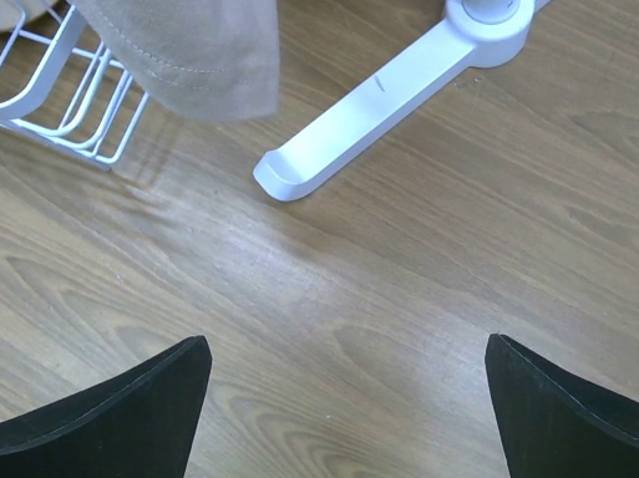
**Question:** Suppose I mirror this picture across its horizontal axis. Would the beige garment at <196, 42> then appear on the right or left?
**Answer:** left

**Question:** To drag the beige garment at <196, 42> toward the centre of the photo, which way should it be pulled, right or left?
**Answer:** right

**Question:** To tow the white clothes-rail stand at <481, 34> closer to the centre of the photo, which side of it should the rope be tied to, left or right?
**Answer:** left

